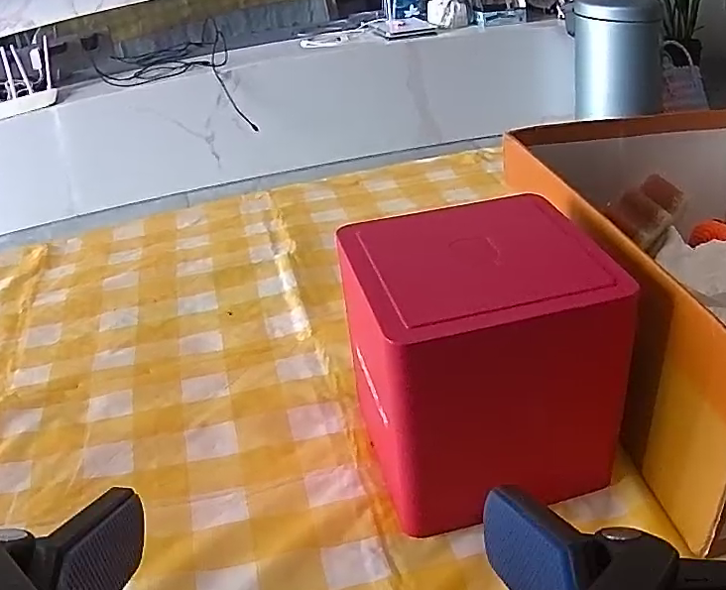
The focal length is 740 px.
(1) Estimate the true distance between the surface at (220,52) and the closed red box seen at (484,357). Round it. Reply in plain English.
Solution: The closed red box seen at (484,357) lies at a distance from the surface at (220,52) of about 1.8 m.
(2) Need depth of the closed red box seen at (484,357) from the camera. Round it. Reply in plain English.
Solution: The closed red box seen at (484,357) has a depth from the camera of 0.3 m.
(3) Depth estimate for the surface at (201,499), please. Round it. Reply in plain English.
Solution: Relative to the camera, the surface at (201,499) sits at a depth of 0.4 m.
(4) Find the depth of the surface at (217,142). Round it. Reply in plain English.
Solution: The surface at (217,142) appears at a camera distance of 1.8 m.
